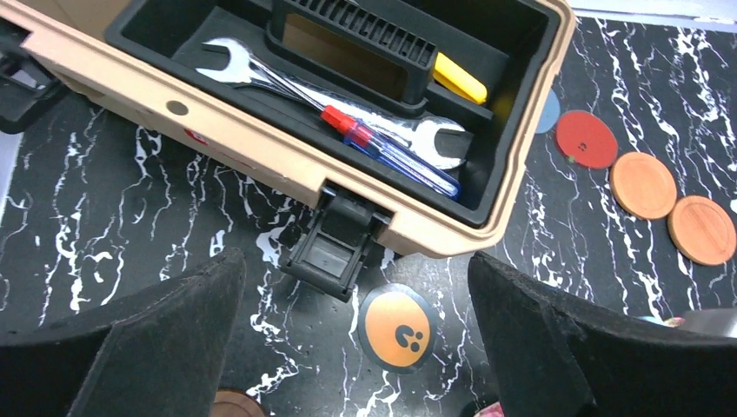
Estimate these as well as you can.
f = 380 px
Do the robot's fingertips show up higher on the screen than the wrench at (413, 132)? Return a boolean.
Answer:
false
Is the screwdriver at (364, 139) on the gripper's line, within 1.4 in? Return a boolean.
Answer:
false
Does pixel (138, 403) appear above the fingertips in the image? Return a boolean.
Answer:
false
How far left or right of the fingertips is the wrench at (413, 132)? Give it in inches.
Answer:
right by 1.7 in
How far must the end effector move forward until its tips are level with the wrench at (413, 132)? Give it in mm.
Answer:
160 mm
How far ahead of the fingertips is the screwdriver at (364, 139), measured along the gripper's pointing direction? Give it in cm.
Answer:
14.0 cm
